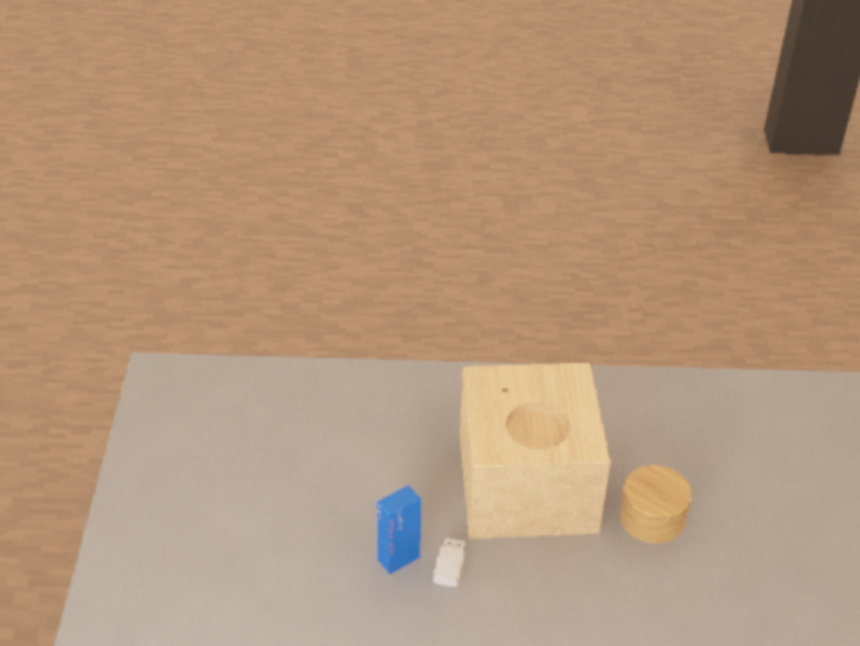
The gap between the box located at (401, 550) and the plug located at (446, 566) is 12 mm.
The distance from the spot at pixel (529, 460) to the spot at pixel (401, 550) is 104 mm.
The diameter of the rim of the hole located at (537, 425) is 43 mm.
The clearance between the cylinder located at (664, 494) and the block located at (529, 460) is 17 mm.
